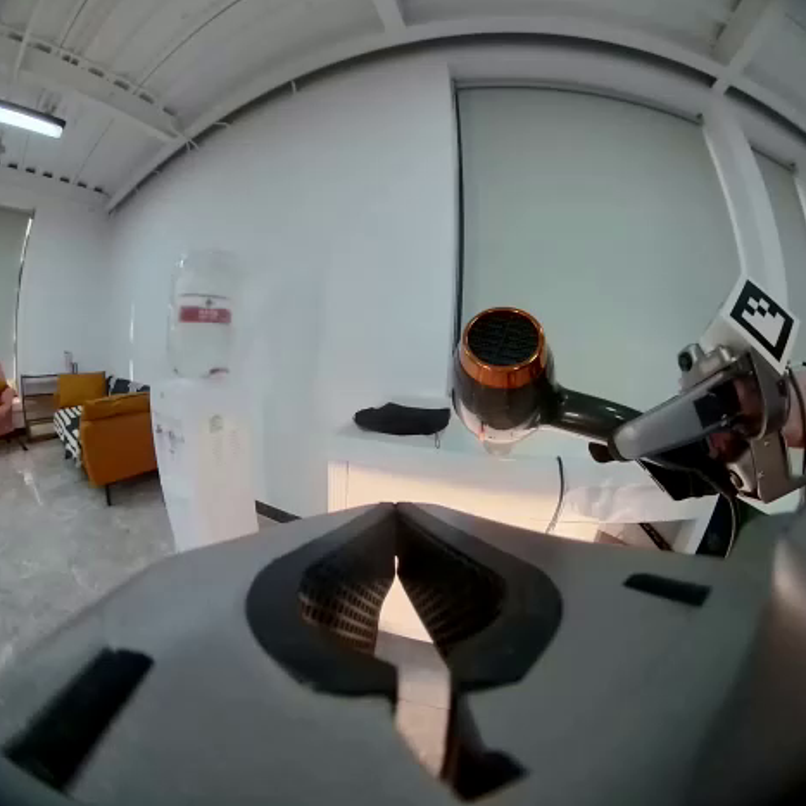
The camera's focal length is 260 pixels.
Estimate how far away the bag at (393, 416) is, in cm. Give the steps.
Physical size: about 27.2 cm
Opposite edges: (359, 409), (446, 427)
Size in the image = sqrt((446 - 359)^2 + (427 - 409)^2) = 89 px
Distance = focal length * physical size / size in the image = 260 * 27.2 / 89 = 79.5 cm
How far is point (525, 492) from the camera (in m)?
0.46
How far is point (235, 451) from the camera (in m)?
0.89
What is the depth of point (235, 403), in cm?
89.9
